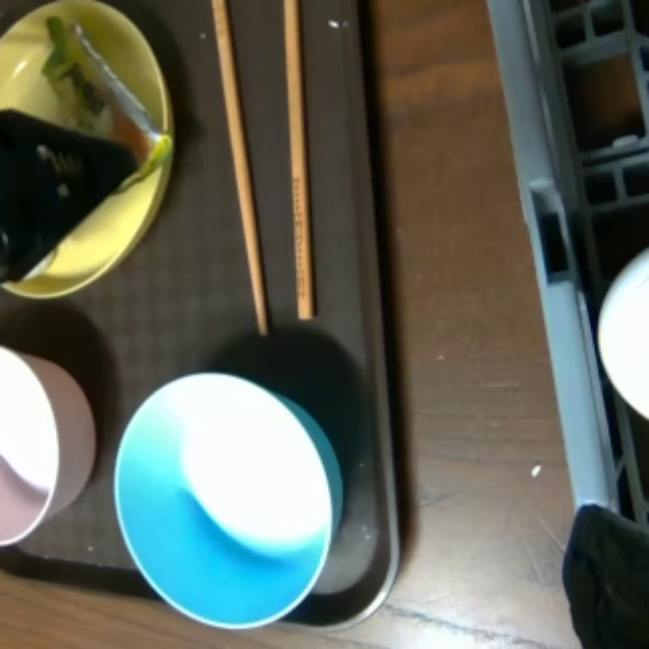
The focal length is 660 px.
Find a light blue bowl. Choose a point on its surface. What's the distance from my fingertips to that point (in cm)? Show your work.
Where the fingertips would meet: pixel (228, 567), depth ≈ 9.5 cm
Light blue bowl: pixel (228, 482), depth ≈ 35.2 cm
Ahead = object depth - fingertip depth = 35.2 - 9.5 = 25.7 cm
Right of the fingertips ≈ 0.0 cm
Down from the fingertips ≈ 4.9 cm
Total distance = sqrt(ahead^2 + right^2 + down^2) = sqrt(25.7^2 + 0.0^2 + 4.9^2) = 26.2 cm
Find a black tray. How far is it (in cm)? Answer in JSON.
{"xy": [158, 327], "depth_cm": 38.1}
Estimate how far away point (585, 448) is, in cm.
18.5
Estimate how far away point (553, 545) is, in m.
0.276
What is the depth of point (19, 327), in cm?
44.1
